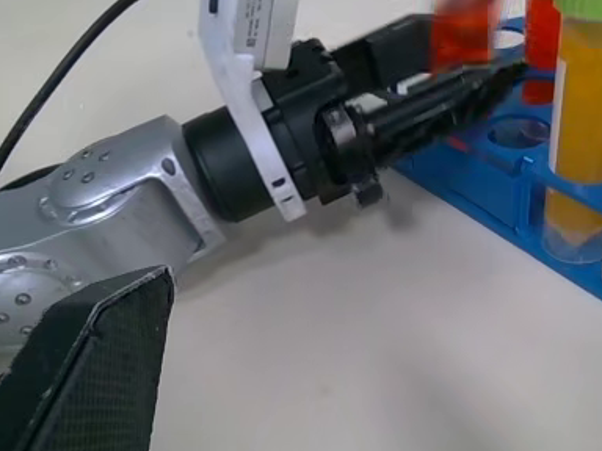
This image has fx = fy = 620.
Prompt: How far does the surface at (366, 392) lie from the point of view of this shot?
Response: About 224 mm.

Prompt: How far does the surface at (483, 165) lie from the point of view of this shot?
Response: About 267 mm.

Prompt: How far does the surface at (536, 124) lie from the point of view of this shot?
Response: About 271 mm.

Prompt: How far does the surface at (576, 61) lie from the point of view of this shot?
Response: About 215 mm.

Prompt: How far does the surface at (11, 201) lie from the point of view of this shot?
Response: About 246 mm.

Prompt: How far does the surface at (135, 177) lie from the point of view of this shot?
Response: About 234 mm.

